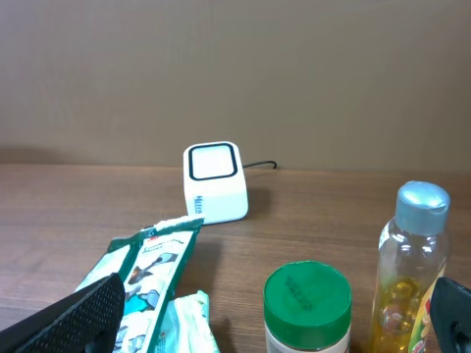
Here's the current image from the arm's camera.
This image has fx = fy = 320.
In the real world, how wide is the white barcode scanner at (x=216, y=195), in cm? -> 8.8 cm
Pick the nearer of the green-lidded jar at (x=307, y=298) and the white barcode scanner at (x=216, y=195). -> The green-lidded jar
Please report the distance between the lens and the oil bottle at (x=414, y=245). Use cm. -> 20.0 cm
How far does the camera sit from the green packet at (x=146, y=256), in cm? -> 35.0 cm
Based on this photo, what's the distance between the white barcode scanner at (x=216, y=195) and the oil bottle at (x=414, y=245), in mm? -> 311 mm
